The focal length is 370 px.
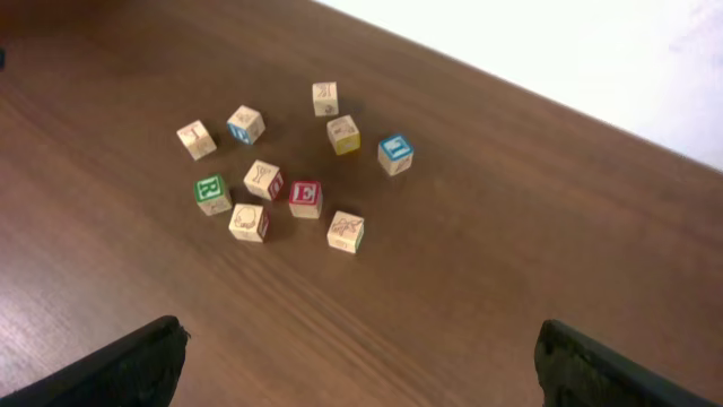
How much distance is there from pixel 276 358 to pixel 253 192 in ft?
0.596

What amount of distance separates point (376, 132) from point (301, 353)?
0.275 m

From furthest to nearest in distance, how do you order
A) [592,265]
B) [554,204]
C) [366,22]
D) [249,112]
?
[366,22], [249,112], [554,204], [592,265]

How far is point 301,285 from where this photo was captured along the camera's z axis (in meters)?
0.377

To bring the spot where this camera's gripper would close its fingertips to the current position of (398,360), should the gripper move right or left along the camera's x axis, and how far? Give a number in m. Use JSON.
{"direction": "right", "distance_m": 0.037}

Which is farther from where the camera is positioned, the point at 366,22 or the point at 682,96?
the point at 366,22

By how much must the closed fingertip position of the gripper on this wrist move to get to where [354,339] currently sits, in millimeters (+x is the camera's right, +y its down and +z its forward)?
(-4, 96, 256)

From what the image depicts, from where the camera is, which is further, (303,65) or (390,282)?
(303,65)

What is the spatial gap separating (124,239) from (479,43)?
0.506 meters

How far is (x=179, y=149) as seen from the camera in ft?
1.522

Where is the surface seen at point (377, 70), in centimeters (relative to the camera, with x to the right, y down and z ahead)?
(2.8, -18.9, 52.7)

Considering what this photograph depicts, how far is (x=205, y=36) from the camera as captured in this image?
571mm

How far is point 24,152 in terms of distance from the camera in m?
0.466

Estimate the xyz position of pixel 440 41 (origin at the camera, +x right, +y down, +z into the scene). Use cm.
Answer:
(11.9, -23.4, 53.0)

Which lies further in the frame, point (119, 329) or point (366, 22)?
point (366, 22)

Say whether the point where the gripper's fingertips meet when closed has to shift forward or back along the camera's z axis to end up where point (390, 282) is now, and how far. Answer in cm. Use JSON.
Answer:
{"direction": "forward", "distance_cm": 28.2}

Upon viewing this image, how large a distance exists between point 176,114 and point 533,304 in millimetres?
492

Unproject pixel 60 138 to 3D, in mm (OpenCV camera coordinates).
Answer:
(-391, -84, 476)

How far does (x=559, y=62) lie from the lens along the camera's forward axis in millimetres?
453

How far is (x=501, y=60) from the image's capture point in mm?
498

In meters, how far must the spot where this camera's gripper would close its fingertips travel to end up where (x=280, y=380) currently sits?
0.281

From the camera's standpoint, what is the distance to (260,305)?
0.368 meters

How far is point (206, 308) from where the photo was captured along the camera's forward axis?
14.46 inches

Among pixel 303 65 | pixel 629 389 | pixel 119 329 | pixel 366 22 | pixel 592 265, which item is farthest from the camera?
pixel 366 22

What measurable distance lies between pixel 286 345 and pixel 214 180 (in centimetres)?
19.2

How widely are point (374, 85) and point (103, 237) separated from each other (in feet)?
1.260

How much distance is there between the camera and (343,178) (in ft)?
1.440
